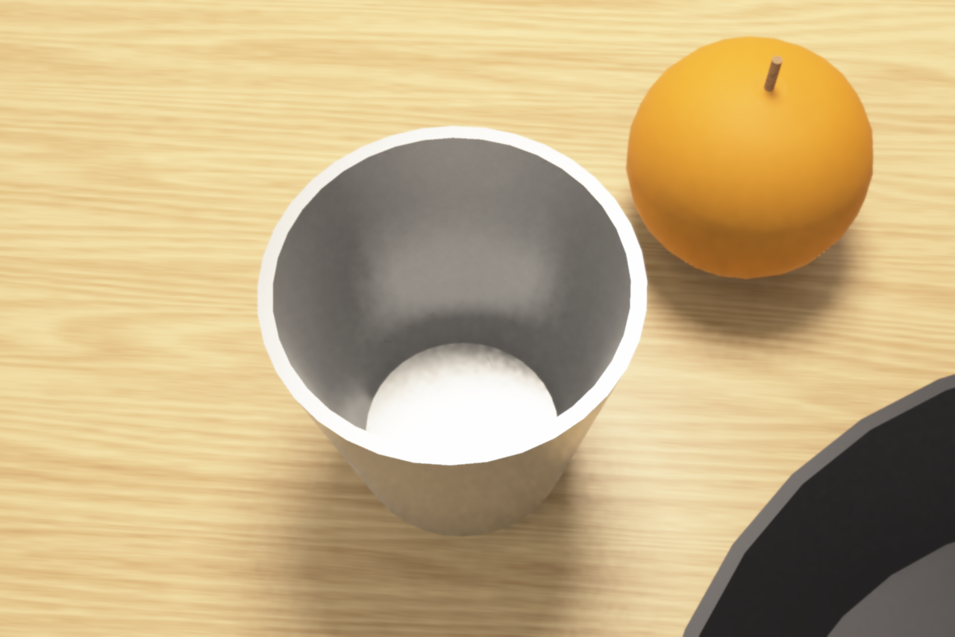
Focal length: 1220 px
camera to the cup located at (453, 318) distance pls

Close to 31.4 cm.

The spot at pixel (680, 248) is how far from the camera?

Its depth is about 31.1 cm.

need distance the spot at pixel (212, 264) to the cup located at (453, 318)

Approximately 7.5 cm.

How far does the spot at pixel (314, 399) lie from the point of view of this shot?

About 23.4 cm.

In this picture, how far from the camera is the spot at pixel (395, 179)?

About 26.9 cm from the camera.

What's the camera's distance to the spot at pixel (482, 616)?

It's about 29.2 cm away.

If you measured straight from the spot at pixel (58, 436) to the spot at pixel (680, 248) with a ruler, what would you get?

Straight line: 16.8 cm.

